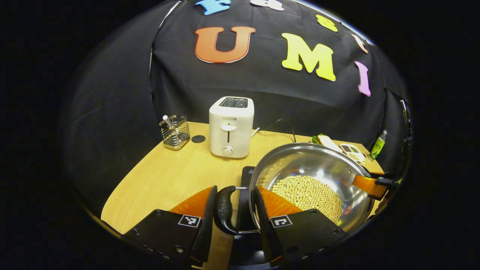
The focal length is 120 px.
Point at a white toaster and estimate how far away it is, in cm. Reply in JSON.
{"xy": [230, 113], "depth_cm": 27.9}
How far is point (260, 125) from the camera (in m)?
0.611
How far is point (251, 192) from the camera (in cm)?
13.0
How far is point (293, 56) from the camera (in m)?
0.428
